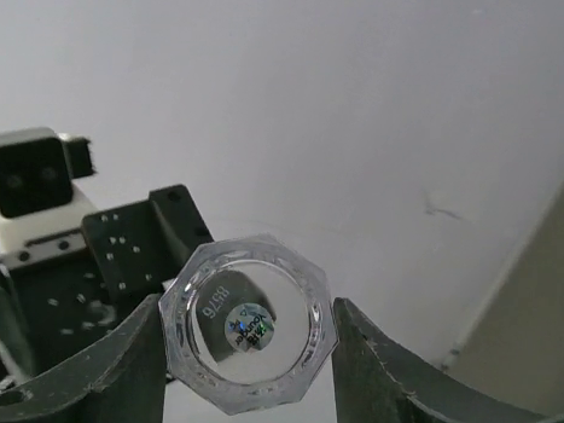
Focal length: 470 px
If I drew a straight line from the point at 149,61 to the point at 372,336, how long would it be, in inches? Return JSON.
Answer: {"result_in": 21.1}
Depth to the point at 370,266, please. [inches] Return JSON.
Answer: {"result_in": 27.9}
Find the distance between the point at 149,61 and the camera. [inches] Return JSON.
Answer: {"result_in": 22.4}
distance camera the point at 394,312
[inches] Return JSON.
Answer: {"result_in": 29.2}
